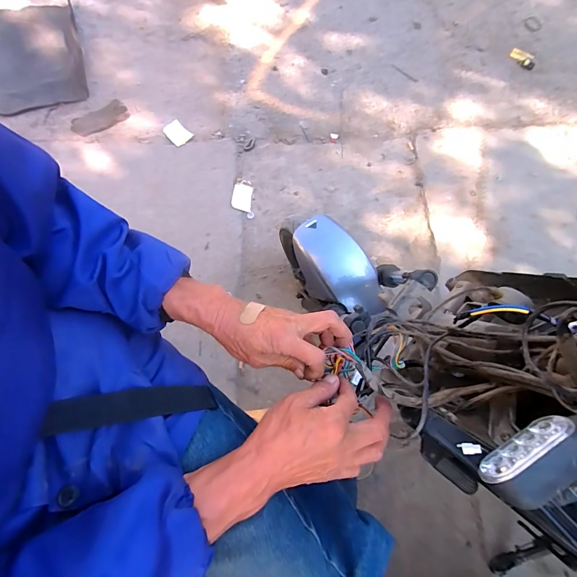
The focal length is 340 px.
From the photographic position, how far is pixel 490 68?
51.17 inches

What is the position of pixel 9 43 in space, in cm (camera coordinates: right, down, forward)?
(-95.7, -84.0, 117.7)

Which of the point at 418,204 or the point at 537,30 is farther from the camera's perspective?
the point at 537,30

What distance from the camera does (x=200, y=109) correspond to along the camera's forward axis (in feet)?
3.959

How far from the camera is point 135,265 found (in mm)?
369

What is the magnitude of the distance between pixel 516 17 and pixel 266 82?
105.1cm

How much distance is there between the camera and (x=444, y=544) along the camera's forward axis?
2.780 feet

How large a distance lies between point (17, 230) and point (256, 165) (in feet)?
3.142

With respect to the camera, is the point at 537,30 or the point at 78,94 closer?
the point at 78,94

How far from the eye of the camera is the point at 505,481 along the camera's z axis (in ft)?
0.587

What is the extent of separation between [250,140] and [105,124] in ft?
1.584

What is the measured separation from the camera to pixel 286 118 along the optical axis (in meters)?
1.220

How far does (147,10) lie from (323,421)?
64.02 inches

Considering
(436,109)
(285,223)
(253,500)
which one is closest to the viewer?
(253,500)

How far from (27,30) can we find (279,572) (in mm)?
1709

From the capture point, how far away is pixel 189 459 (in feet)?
1.144

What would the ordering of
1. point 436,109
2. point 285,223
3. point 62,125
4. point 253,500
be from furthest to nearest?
point 436,109, point 62,125, point 285,223, point 253,500

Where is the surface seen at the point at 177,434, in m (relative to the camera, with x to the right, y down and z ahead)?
(-0.114, 0.150, 0.353)

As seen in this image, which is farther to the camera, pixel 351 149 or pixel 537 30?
pixel 537 30

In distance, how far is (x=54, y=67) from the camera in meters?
1.162

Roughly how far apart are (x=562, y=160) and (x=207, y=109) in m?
1.229

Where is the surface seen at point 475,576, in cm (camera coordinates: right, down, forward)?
(45.0, 69.4, 82.8)

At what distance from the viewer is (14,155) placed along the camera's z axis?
0.288m
